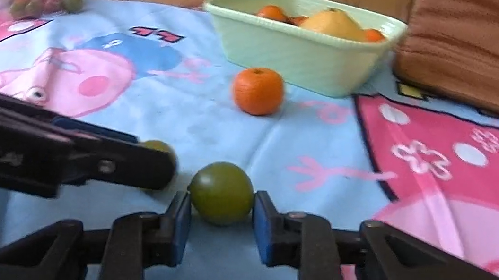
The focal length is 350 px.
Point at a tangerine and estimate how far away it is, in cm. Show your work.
Pixel: (258, 87)
Edge pixels: (232, 91), (284, 91)
Size in pixels = 284 − 232 = 52 px
True size ≈ 3.7 cm
Distance from the camera = focal length × true size ÷ size in pixels = 350 × 3.7 ÷ 52 = 24.9 cm
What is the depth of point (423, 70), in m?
0.342
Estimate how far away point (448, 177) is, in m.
0.194
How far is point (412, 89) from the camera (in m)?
0.314
